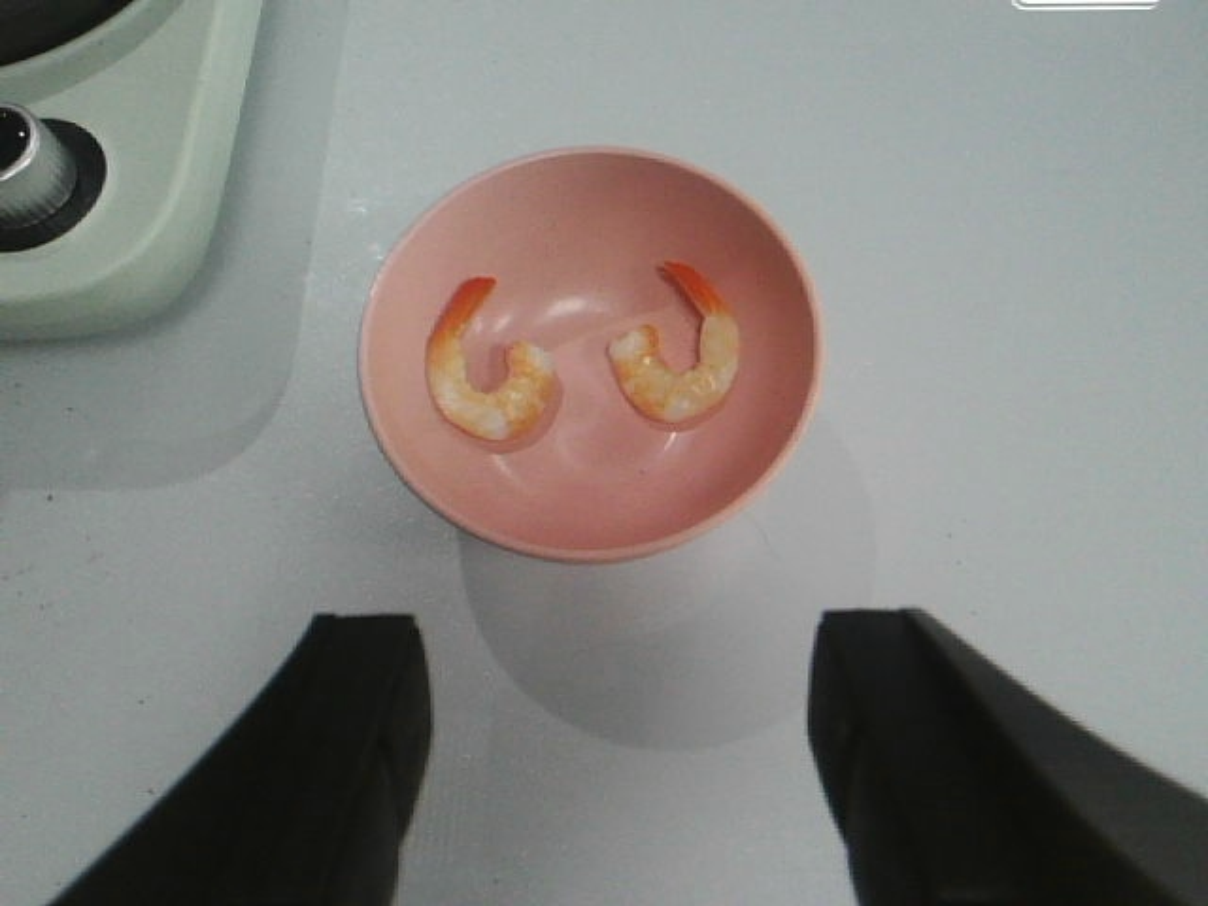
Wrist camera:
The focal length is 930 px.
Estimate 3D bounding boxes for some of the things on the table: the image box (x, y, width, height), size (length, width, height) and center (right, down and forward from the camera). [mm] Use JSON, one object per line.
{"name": "pink bowl", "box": [359, 147, 462, 415], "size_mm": [134, 129, 59], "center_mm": [-3, -25, 300]}

